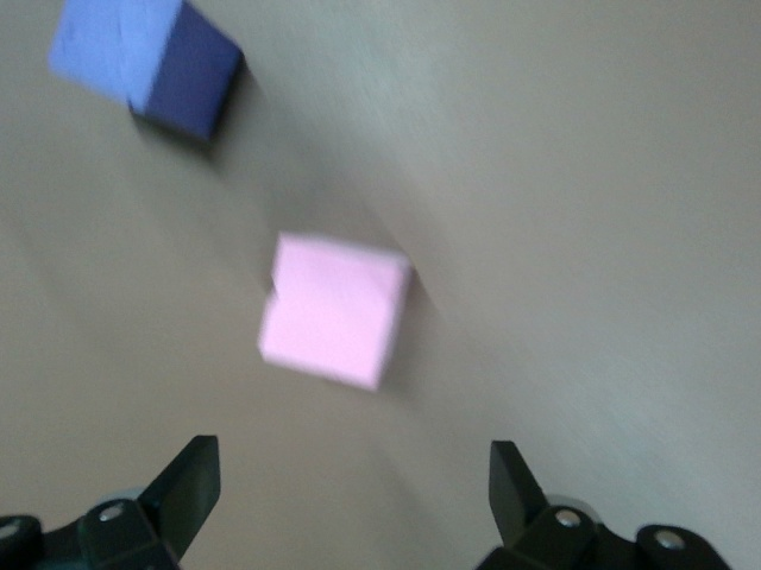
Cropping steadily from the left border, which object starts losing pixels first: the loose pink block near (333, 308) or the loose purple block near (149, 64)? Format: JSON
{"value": "the loose purple block"}

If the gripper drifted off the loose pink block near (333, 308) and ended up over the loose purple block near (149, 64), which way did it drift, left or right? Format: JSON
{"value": "left"}

